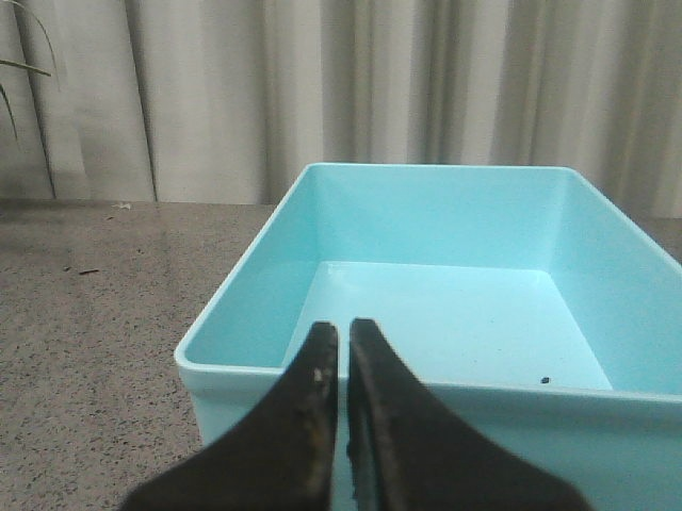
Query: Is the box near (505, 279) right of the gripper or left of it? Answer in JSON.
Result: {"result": "right"}
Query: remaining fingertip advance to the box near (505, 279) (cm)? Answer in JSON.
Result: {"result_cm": 33.4}
